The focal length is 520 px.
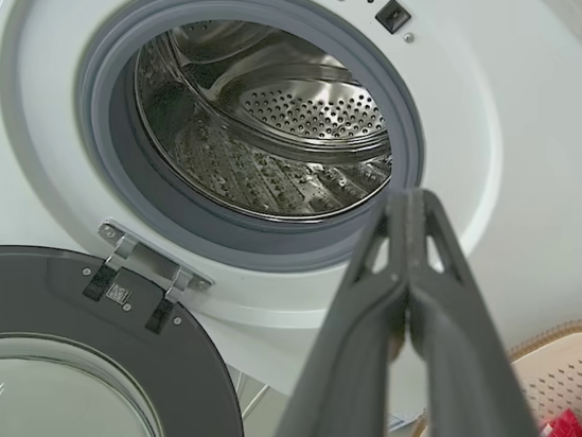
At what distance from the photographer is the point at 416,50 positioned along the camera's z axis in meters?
0.437

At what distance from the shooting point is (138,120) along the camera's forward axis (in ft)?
2.089

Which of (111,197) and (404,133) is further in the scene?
(111,197)

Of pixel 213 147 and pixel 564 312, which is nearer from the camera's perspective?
pixel 564 312

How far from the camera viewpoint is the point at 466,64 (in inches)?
16.89

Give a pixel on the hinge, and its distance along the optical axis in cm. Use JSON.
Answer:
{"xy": [139, 266], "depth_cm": 67.2}

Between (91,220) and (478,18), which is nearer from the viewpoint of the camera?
(478,18)

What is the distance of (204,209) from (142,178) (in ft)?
0.280

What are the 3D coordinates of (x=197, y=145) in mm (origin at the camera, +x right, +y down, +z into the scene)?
(-153, -122, 918)

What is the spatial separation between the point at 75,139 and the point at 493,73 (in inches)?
16.72

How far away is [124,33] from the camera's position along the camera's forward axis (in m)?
0.489

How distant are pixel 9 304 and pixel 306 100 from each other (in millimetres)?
542

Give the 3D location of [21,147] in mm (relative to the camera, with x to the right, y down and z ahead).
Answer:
(-272, -74, 595)

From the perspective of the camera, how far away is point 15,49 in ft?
1.698

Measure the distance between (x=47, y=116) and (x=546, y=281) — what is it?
1.825 ft

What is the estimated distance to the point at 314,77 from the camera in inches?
35.38

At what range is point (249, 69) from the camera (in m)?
0.919

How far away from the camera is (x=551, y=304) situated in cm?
58.7
